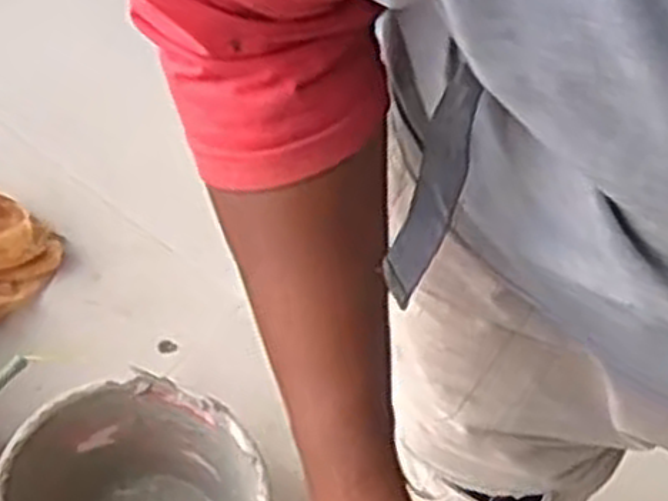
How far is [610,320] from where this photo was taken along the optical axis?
1.555 ft

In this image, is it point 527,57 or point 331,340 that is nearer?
point 527,57

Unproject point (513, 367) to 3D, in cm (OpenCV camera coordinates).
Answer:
(9.8, 6.5, 59.4)

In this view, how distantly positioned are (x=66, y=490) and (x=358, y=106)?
0.853 meters

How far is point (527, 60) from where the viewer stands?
0.281m

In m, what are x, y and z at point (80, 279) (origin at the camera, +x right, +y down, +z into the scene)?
(-0.368, 0.042, 1.508)

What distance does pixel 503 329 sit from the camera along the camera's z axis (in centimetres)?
57.7

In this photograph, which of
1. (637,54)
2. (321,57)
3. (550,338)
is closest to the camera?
(637,54)

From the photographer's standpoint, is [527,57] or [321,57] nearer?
[527,57]

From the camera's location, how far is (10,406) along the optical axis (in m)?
1.302

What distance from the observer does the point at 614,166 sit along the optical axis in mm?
319

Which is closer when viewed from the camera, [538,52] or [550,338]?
[538,52]

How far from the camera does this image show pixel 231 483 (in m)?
1.158

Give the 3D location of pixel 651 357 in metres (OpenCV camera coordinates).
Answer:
(0.142, 0.048, 0.487)

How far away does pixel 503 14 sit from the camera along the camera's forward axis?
0.886 ft

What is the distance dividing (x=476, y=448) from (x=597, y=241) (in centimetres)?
27.1

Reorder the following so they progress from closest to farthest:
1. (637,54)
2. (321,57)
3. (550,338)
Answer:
(637,54)
(321,57)
(550,338)

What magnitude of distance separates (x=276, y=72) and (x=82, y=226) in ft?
3.903

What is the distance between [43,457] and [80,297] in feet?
1.240

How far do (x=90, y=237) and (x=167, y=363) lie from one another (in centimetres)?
26.0

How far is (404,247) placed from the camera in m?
0.447

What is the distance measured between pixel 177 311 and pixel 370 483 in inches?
39.83

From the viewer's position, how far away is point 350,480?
19.00 inches
